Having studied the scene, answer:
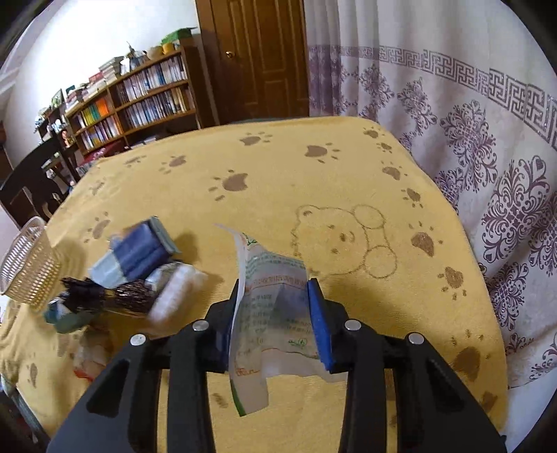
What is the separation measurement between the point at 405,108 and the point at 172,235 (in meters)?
0.631

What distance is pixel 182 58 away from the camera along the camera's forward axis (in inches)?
41.41

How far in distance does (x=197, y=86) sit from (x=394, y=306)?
5.751 feet

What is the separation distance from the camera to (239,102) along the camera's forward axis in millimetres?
1506

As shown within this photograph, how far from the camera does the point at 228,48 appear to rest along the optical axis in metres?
1.152

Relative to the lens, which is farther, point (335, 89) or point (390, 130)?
point (335, 89)

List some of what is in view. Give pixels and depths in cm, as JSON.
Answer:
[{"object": "bear drawing", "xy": [345, 239], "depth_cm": 20.9}, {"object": "white packet", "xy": [271, 313], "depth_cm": 11.1}]

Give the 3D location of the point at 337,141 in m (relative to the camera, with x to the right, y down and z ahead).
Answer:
(0.108, -0.157, 0.350)

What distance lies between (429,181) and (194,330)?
33.5 cm

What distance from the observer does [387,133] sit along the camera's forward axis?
1.187 feet

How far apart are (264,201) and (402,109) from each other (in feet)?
1.679

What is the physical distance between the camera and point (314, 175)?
11.29 inches

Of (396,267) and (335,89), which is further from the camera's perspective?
(335,89)

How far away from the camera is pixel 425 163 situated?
36.7 centimetres

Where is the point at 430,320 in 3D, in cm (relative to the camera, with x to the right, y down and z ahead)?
(13.2, 7.8, 13.7)

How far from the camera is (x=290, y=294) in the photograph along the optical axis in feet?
0.378

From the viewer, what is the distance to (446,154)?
0.328 meters

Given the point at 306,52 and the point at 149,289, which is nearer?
the point at 149,289
